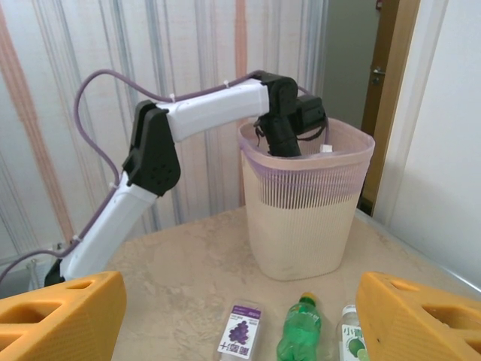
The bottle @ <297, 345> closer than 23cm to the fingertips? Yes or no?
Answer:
No.
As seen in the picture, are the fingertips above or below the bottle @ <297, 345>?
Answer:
Above.
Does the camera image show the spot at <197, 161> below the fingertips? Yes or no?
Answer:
No.
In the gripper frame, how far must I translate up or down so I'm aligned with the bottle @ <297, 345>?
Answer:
Down 37.0cm.
